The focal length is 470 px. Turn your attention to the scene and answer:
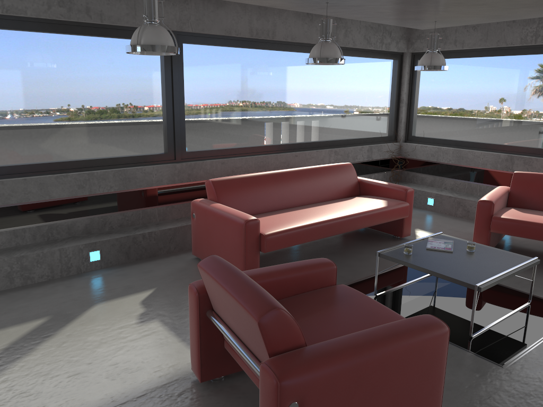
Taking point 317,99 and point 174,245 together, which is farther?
point 317,99

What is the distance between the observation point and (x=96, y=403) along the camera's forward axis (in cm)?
280

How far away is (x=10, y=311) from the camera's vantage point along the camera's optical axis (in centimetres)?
392

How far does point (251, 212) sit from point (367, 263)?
1386mm

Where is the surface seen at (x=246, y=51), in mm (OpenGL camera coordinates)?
(-323, 1945, -6021)

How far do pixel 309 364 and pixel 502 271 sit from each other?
2.46 metres

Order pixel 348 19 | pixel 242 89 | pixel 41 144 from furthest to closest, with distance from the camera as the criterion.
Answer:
1. pixel 348 19
2. pixel 242 89
3. pixel 41 144

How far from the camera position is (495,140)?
23.1 feet

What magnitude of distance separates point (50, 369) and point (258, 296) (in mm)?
1817

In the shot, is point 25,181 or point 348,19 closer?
point 25,181

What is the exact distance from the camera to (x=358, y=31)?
6.98 metres

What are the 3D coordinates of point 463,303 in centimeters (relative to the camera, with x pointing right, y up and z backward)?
(171, -89, -419)

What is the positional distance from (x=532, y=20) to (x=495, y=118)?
1.39 m

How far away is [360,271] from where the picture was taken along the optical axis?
4889mm

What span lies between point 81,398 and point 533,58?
22.2 feet

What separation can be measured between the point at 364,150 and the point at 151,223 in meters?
3.74

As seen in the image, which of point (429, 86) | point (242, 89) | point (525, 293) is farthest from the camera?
point (429, 86)

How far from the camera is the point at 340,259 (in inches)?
206

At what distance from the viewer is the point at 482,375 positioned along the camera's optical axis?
3113mm

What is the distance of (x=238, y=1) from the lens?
4.46 metres

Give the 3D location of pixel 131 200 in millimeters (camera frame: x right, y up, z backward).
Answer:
(-1571, 39, -5287)

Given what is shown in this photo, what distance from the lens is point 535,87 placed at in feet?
21.3

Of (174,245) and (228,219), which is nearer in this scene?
(228,219)
